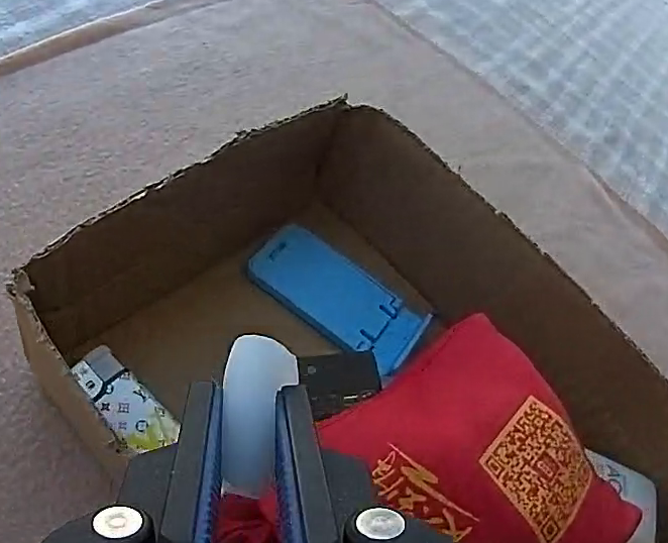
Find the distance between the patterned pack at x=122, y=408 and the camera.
8.7 inches.
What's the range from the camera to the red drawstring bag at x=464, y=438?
7.3 inches.
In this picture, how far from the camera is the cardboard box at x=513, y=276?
10.9 inches.
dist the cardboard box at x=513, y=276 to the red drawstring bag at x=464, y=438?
4.4 inches.
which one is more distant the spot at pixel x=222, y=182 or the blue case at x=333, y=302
The blue case at x=333, y=302.
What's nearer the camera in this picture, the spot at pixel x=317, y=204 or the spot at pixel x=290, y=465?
The spot at pixel x=290, y=465.
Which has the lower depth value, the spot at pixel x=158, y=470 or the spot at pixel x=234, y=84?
The spot at pixel x=158, y=470.
